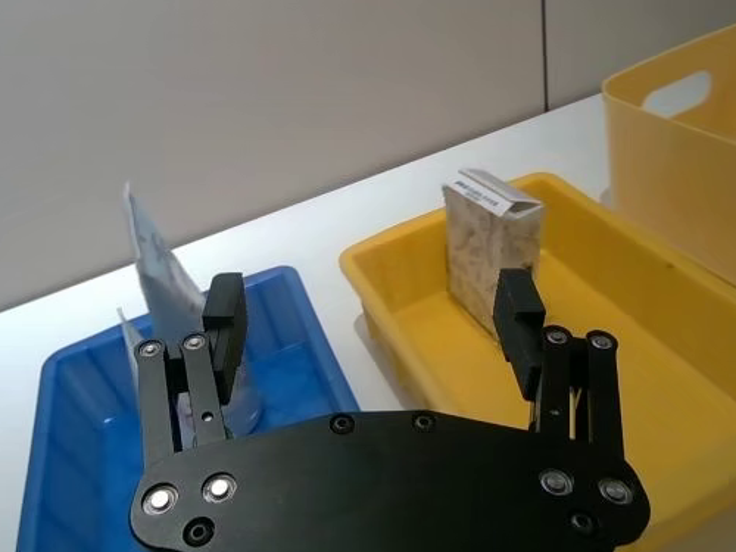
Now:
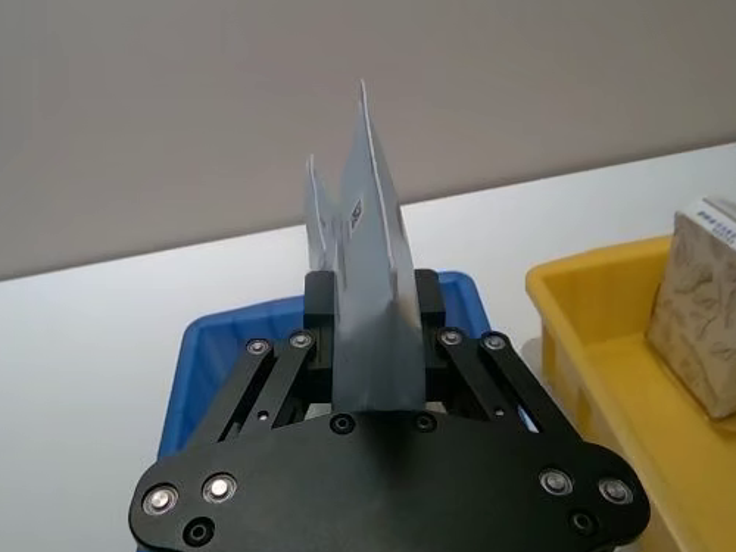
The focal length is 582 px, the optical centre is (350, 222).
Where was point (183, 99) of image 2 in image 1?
[7, 153]
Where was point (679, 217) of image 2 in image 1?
[445, 188]
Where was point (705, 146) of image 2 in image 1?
[490, 130]
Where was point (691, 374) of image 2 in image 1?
[480, 312]
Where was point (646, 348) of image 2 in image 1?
[450, 300]
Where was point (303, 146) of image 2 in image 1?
[136, 180]
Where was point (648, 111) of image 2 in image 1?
[436, 107]
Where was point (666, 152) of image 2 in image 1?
[459, 139]
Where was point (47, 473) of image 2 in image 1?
out of view
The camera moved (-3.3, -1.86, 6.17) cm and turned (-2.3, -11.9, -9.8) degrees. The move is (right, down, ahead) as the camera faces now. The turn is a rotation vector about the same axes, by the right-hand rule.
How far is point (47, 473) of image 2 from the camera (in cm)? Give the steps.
Same point in image 1: out of view, so can't triangulate
Depth ~ 37.4 cm
